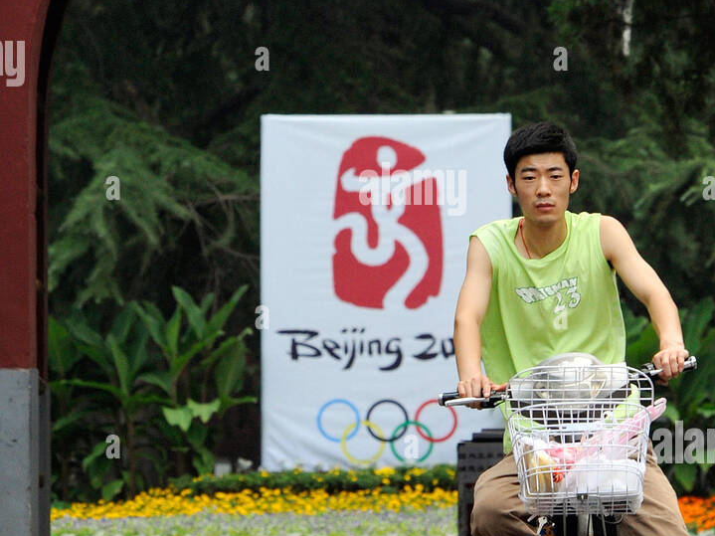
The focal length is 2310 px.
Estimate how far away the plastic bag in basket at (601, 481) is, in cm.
594.9
